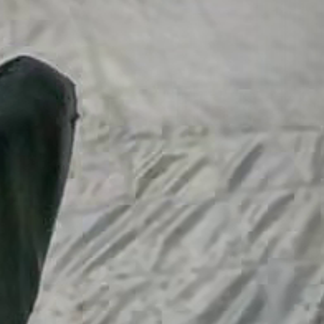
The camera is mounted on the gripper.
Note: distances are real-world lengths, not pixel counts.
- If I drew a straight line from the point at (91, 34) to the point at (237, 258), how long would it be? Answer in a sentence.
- The distance from the point at (91, 34) to the point at (237, 258) is 41.2 cm.
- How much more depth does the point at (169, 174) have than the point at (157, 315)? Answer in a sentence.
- The camera's distance to the point at (169, 174) is greater than its distance to the point at (157, 315) by 12.9 cm.
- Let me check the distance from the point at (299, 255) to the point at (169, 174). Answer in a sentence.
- From the point at (299, 255) to the point at (169, 174) it is 15.5 cm.
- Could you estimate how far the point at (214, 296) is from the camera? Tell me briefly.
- The point at (214, 296) is at a depth of 57.7 cm.
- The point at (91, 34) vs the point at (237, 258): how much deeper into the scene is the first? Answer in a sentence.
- The point at (91, 34) is farther from the camera than the point at (237, 258) by 28.2 cm.
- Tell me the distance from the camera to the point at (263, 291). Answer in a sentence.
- From the lens, the point at (263, 291) is about 58.5 cm away.
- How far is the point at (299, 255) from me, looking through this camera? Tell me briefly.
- The camera depth at the point at (299, 255) is 61.8 cm.
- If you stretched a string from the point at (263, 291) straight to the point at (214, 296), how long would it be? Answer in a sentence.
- Measured in 3D, the distance from the point at (263, 291) to the point at (214, 296) is 4.3 cm.
